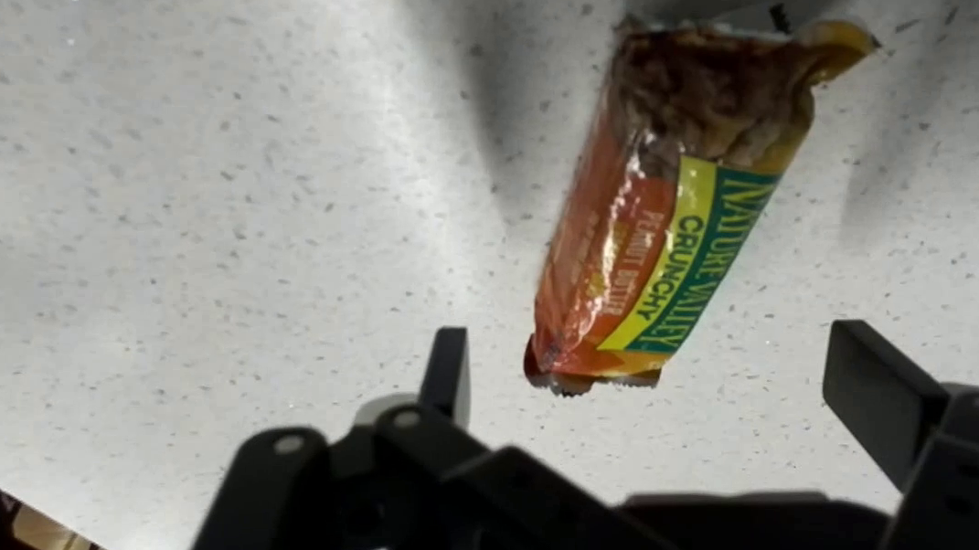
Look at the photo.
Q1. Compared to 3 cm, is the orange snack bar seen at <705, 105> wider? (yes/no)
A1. Yes.

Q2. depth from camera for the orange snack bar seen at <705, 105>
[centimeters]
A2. 13 cm.

